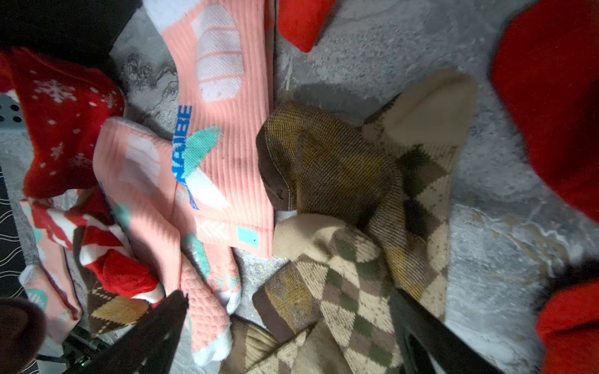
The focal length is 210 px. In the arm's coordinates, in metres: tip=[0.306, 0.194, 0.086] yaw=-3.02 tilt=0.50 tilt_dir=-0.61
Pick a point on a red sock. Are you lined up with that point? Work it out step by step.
Red sock: pixel (527, 86)
Going straight down, the gripper lands at: (315, 264)
Offset right in the picture ≈ 0.101 m
Offset up in the picture ≈ 0.095 m
Picture right, in the arm's axes = (cos(yaw), sin(yaw)) = (cos(-3.02), sin(-3.02)) = (-0.993, -0.121)
Picture up, in the arm's axes = (-sin(yaw), cos(yaw)) = (0.121, -0.993)
Move = offset right * picture right + offset up * picture up = 0.101 * (-0.993, -0.121) + 0.095 * (0.121, -0.993) = (-0.089, -0.107) m
New position = tip + move = (0.306, 0.194) + (-0.089, -0.107) = (0.217, 0.087) m
Distance to move = sqrt((-0.089)^2 + (-0.107)^2) = 0.139 m
Lined up (within 0.02 m)? 0.139 >= 0.02, so no
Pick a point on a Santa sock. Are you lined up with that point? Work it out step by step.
Santa sock: pixel (67, 95)
Going straight down, the gripper lands at: (315, 264)
Offset right in the picture ≈ -0.222 m
Offset up in the picture ≈ 0.109 m
Picture right, in the arm's axes = (cos(yaw), sin(yaw)) = (cos(-3.02), sin(-3.02)) = (-0.993, -0.121)
Picture up, in the arm's axes = (-sin(yaw), cos(yaw)) = (0.121, -0.993)
Move = offset right * picture right + offset up * picture up = -0.222 * (-0.993, -0.121) + 0.109 * (0.121, -0.993) = (0.234, -0.081) m
New position = tip + move = (0.306, 0.194) + (0.234, -0.081) = (0.540, 0.113) m
Distance to move = sqrt(0.234^2 + (-0.081)^2) = 0.248 m
Lined up (within 0.02 m)? 0.248 >= 0.02, so no
